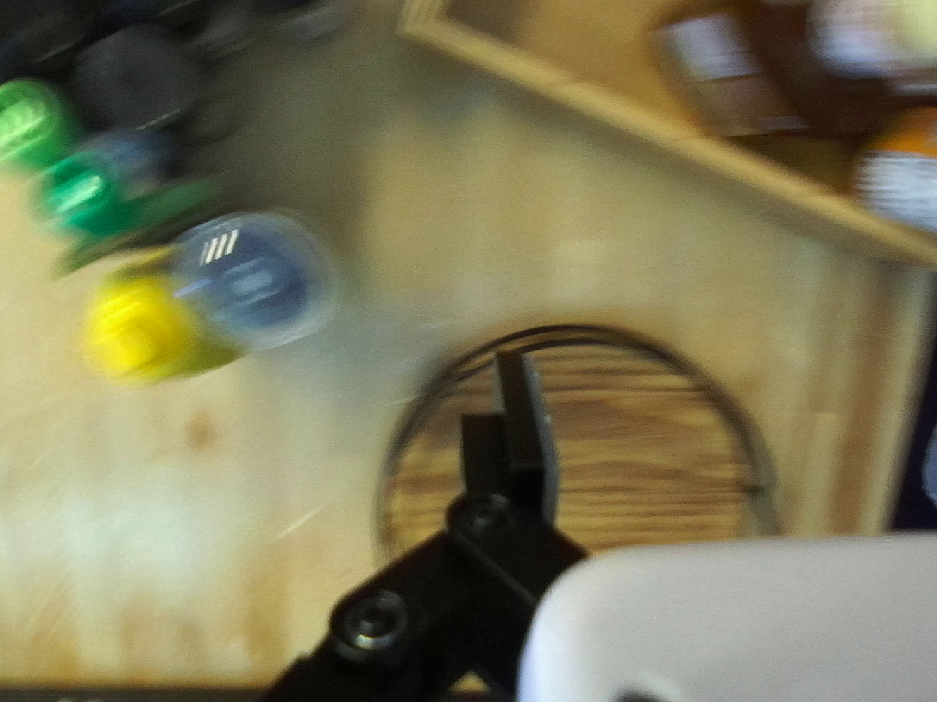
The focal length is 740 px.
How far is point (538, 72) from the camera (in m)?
0.345
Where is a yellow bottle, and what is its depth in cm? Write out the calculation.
Pixel: (148, 344)
Opposite edges: (104, 282), (183, 375)
Size in pixels = sqrt((183 - 104)^2 + (375 - 282)^2) = 122 px
Physical size ≈ 5.4 cm
Depth = focal length * physical size / size in pixels = 740 * 5.4 / 122 = 32.8 cm
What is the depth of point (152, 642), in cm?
50.8
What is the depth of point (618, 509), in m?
0.470
